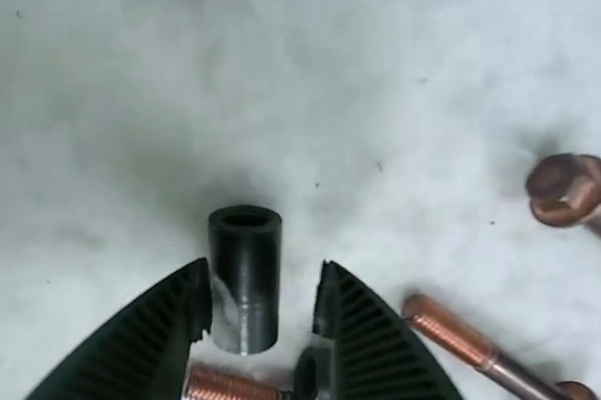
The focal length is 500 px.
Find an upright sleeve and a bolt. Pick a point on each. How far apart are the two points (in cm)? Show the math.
Upright sleeve: pixel (245, 264), depth ≈ 12.7 cm
Bolt: pixel (232, 391), depth ≈ 15.6 cm
Difference across the image ≈ 4.2 cm
Depth difference = 15.6 - 12.7 = 2.9 cm
Total distance = sqrt(difference across the image^2 + depth difference^2) = sqrt(4.2^2 + 2.9^2) = 5.1 cm
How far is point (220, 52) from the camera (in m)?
0.13
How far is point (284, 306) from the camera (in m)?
0.15
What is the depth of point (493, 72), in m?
0.14
